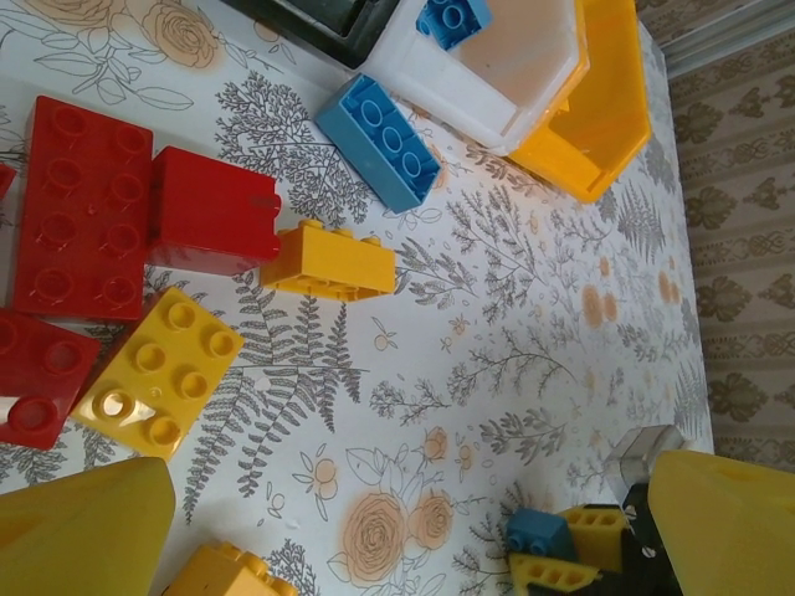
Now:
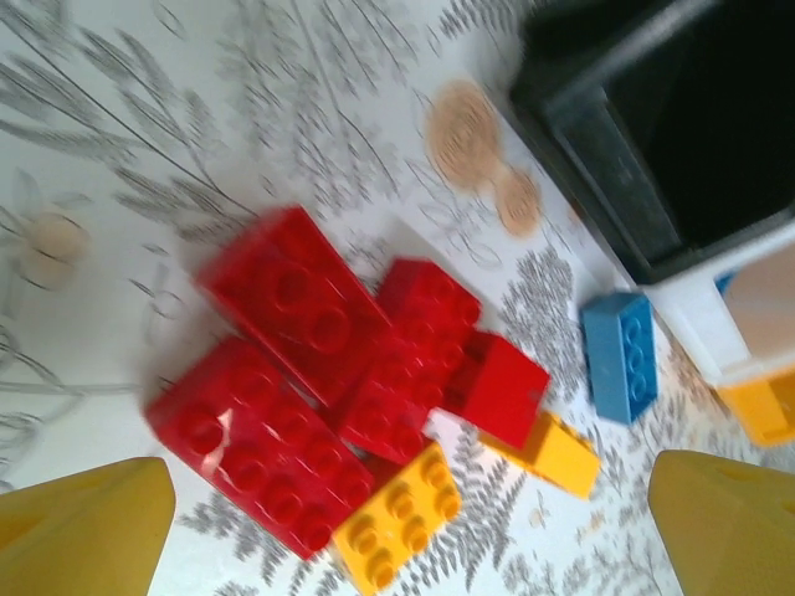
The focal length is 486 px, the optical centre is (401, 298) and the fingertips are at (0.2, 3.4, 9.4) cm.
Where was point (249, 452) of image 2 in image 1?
out of view
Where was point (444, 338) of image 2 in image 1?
[107, 173]
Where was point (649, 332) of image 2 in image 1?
[392, 111]
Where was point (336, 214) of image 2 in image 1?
out of view
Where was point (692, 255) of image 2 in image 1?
[377, 6]
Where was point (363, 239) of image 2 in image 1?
out of view
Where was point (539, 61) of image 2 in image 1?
out of view
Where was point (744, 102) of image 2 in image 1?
out of view
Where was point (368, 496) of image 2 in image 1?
[96, 361]
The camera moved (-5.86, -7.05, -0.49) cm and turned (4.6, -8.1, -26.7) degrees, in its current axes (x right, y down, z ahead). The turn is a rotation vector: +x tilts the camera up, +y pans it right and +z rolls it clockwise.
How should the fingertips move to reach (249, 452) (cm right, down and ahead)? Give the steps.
Match in image 1: out of view, so can't triangulate
Depth ~ 12.7 cm
Right of the camera = (x - centre x) * depth / focal length = (249 - 401) * 12.7 / 486 = -4.0 cm
Down from the camera = (y - centre y) * depth / focal length = (452 - 298) * 12.7 / 486 = 4.0 cm
Offset = (right, down, depth) - fingertips = (-4.0, 4.0, 12.7) - (0.2, 3.4, 9.4) = (-4.2, 0.6, 3.3) cm
Would the fingertips close on that exact spot? no
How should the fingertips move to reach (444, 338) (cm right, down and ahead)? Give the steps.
Match in image 1: (107, 173)
Lens distortion: small
Without the rotation = (107, 173) rotated by (-4.6, 8.1, 26.7) degrees = (267, 126)
Shift in y = 126 - 338 = -212 px
Pixels from centre = 126 - 298 = -172 px
Depth = (focal length * move down - pixels from centre * move ahead) / shift = (486 * (-7.05) - (-172) * (-0.49)) / (-212) = (-3426.3 - 84.28) / (-212) = -3510.58 / (-212) = 16.6 cm
Right of the camera = (x - centre x) * depth / focal length = (444 - 401) * 16.6 / 486 = 1.5 cm
Down from the camera = (y - centre y) * depth / focal length = (338 - 298) * 16.6 / 486 = 1.4 cm
Offset = (right, down, depth) - fingertips = (1.5, 1.4, 16.6) - (0.2, 3.4, 9.4) = (1.3, -2.0, 7.2) cm
Would the fingertips close on that exact spot? no
